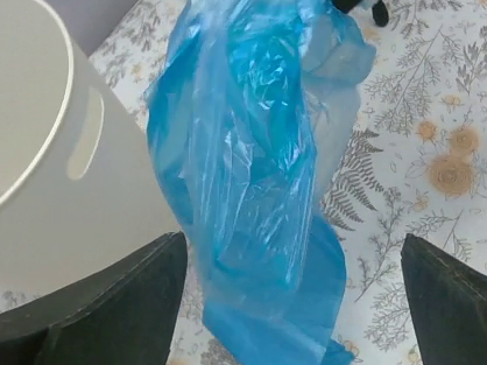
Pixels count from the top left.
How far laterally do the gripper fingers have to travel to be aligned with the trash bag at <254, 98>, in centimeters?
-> Left: 1.7 cm
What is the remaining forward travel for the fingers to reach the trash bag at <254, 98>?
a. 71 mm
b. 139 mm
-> a. 71 mm
